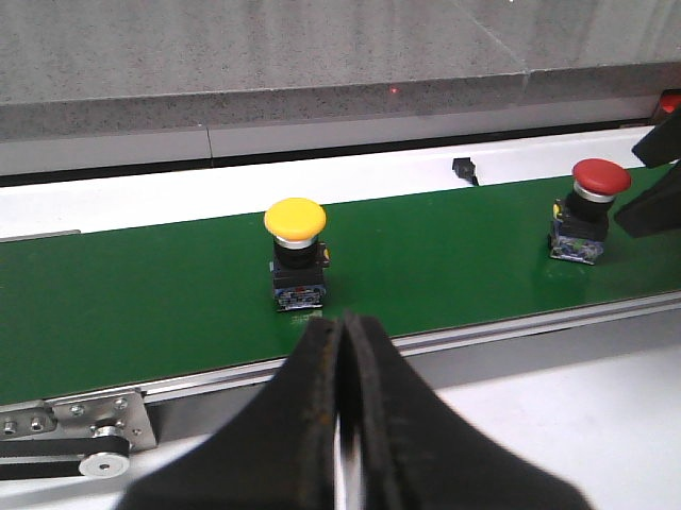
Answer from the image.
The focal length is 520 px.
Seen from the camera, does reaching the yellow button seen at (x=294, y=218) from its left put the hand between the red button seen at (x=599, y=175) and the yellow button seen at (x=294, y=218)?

no

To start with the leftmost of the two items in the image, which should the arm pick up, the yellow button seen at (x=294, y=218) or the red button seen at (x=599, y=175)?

the yellow button

